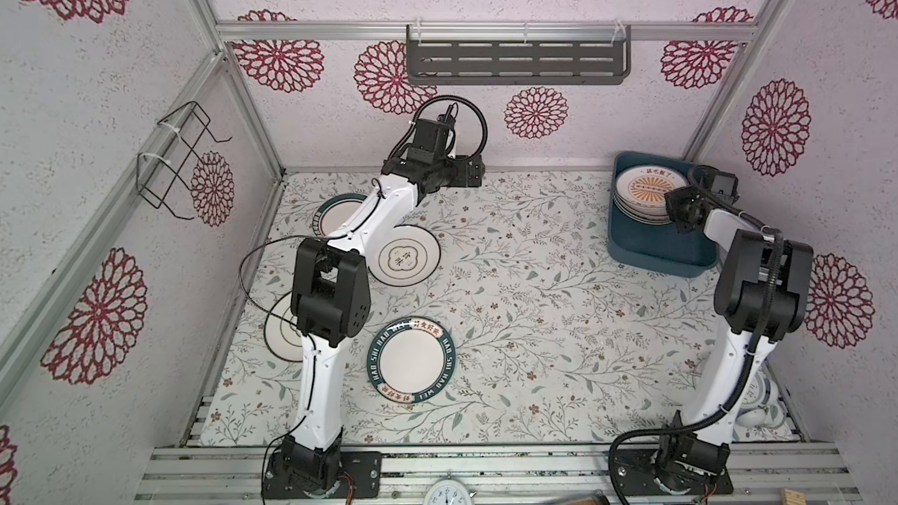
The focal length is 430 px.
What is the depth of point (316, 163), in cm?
127.0
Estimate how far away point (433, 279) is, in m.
1.013
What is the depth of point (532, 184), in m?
1.216
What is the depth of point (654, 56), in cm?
102.9
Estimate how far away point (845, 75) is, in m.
0.767
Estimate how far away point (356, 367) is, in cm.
88.1
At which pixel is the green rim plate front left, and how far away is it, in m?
(410, 372), 0.868 m
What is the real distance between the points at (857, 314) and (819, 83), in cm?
43.0
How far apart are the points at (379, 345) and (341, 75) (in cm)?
64.6
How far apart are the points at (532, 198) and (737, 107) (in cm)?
55.5
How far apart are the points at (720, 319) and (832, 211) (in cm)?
39.0
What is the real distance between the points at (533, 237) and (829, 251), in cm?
58.3
